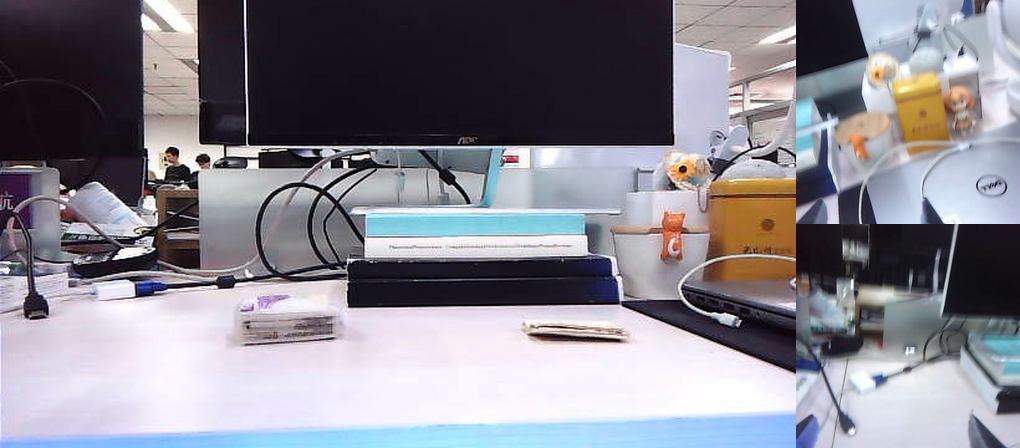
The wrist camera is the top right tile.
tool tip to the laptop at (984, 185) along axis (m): 0.191
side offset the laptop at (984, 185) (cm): right by 12.1
